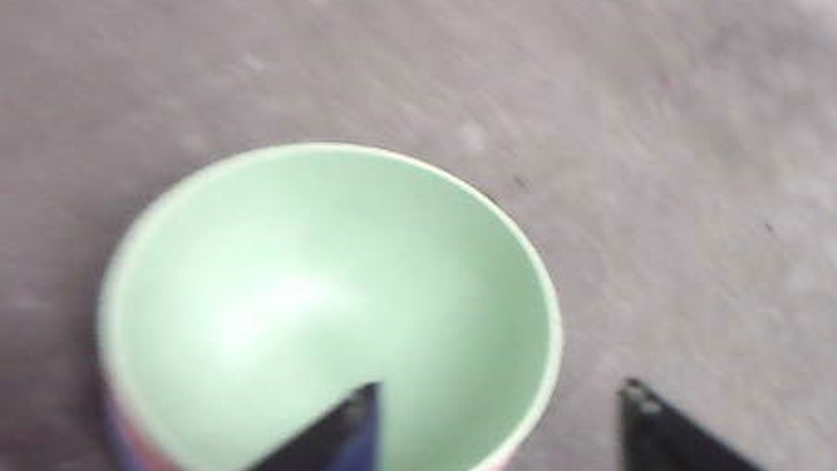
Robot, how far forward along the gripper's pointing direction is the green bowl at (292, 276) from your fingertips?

0.219 meters

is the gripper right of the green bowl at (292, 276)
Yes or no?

yes

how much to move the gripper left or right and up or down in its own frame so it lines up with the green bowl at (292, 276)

left by 0.090 meters, then down by 0.070 meters

